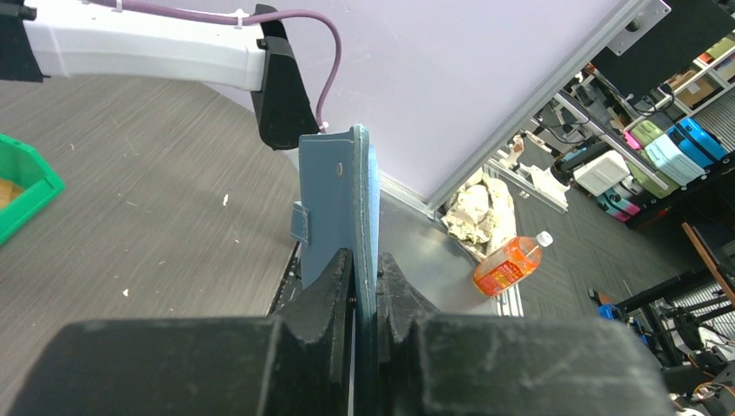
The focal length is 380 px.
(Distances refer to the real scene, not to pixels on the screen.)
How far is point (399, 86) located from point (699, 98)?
519.3 centimetres

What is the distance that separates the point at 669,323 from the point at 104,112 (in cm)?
420.9

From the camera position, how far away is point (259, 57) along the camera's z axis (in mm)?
344

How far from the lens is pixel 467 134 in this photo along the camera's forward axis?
0.864 metres

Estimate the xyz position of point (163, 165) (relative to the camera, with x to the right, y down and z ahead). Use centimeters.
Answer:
(-36.1, -7.9, 66.0)

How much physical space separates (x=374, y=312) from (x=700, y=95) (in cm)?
580.2

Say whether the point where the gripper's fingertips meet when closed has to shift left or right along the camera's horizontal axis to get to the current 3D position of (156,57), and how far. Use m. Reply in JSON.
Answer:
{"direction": "left", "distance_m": 0.180}

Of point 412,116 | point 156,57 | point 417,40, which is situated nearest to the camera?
point 156,57

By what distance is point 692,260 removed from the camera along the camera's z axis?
5.091m

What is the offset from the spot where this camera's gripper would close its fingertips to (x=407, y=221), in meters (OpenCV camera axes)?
(0.103, 0.009, 0.781)

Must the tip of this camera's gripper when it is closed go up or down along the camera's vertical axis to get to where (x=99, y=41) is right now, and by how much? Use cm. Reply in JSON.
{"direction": "up", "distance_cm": 15.3}

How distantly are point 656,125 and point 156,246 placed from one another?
5.145 meters

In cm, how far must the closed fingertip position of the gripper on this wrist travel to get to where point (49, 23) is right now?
30.6

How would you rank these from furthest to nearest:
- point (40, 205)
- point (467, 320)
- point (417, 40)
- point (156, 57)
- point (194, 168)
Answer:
point (417, 40), point (194, 168), point (40, 205), point (156, 57), point (467, 320)

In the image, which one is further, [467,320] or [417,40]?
[417,40]

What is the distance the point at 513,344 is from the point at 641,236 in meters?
5.786

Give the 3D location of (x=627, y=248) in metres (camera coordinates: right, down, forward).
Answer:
(2.926, 0.425, 4.162)

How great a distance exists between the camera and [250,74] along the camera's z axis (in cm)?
35.5

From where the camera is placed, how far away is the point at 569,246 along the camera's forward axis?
3373 mm

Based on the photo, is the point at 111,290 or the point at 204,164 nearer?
the point at 111,290

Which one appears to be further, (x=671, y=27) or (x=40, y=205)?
(x=671, y=27)

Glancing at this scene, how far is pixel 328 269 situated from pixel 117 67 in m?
0.316

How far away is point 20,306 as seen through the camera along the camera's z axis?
1.435 ft

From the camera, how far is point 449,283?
86.4 cm

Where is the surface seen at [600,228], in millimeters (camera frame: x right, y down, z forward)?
(2567, 197, 4094)

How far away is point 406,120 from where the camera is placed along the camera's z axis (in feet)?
2.831

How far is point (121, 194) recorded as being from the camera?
1.929ft
